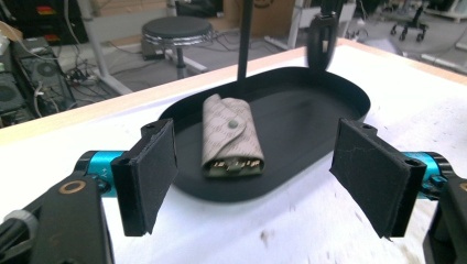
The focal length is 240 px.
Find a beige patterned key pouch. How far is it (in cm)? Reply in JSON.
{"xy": [232, 153], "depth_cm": 23.3}
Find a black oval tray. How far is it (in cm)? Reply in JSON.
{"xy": [299, 100], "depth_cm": 36.6}
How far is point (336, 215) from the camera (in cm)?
21.5
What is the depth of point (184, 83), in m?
0.417
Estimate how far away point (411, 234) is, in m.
0.203
